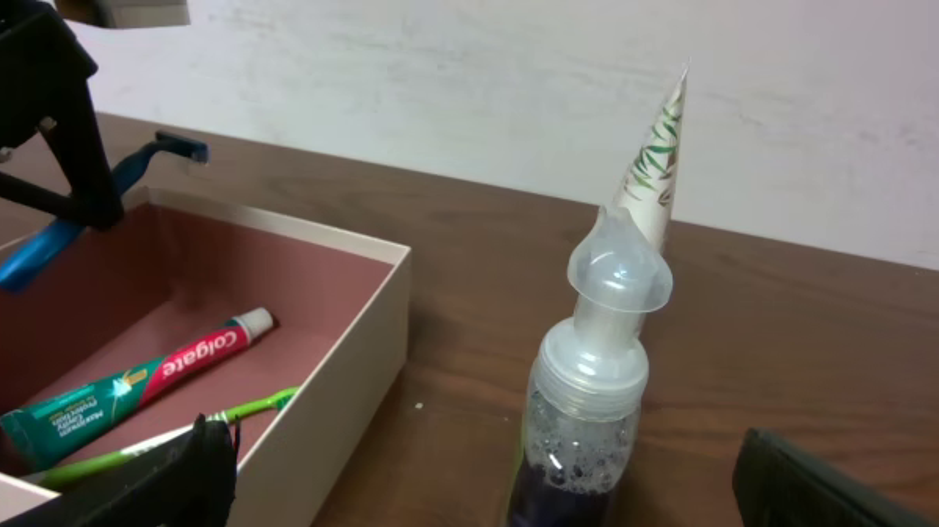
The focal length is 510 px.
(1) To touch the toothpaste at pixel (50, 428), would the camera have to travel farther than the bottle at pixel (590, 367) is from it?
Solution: yes
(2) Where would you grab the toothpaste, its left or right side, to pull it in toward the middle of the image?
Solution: right
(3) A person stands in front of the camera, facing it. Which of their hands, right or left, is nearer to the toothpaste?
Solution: right
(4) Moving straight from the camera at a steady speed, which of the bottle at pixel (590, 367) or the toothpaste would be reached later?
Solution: the toothpaste
